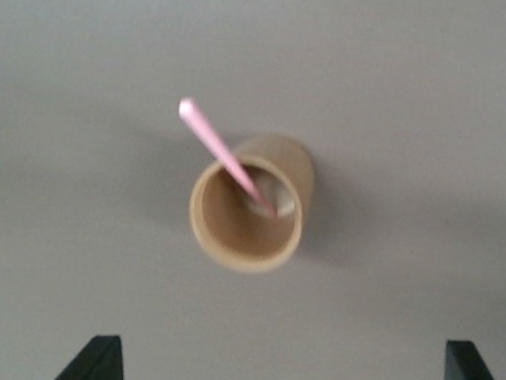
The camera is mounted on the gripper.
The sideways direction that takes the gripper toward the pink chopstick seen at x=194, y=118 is left.
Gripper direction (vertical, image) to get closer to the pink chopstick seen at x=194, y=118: up.
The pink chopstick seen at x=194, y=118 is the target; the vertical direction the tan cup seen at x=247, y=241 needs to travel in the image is up.
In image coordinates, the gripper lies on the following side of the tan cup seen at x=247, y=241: right.
